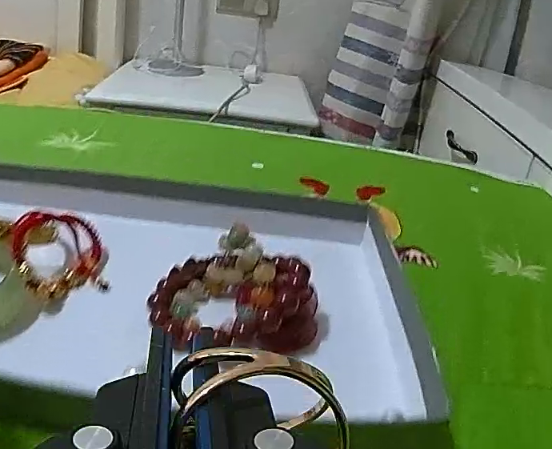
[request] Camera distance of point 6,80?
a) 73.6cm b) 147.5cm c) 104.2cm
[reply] c) 104.2cm
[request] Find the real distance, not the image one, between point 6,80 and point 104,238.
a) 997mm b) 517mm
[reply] a) 997mm
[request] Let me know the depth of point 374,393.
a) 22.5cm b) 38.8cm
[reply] a) 22.5cm
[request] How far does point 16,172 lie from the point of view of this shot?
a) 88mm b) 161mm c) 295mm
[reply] c) 295mm
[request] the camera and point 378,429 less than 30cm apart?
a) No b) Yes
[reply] b) Yes
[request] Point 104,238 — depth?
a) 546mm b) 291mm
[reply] b) 291mm
